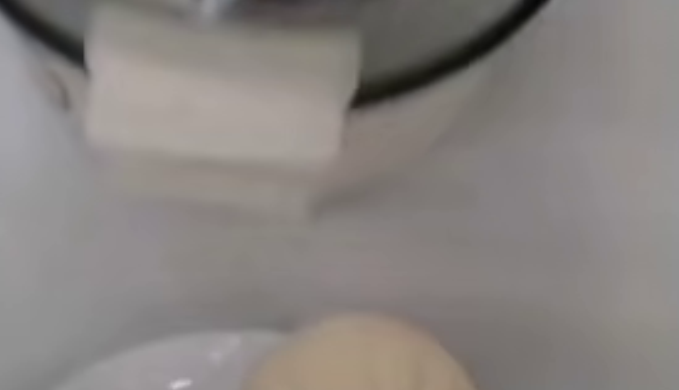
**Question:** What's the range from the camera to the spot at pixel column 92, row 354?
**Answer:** ~42 centimetres.

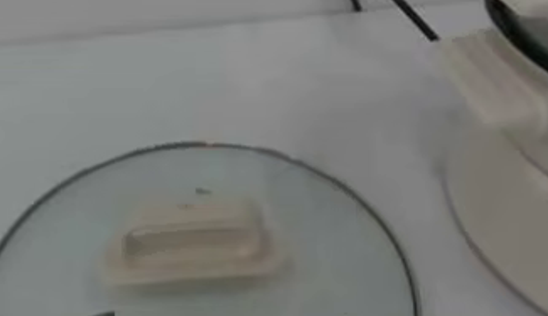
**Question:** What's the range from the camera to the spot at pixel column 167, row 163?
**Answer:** ~44 centimetres.

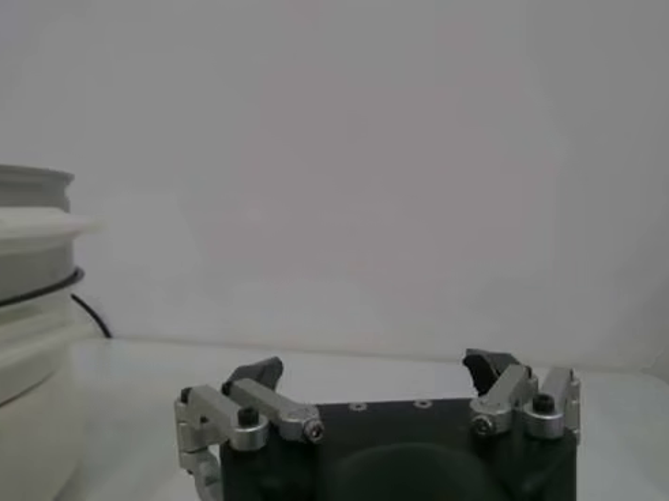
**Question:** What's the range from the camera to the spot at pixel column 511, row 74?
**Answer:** ~49 centimetres.

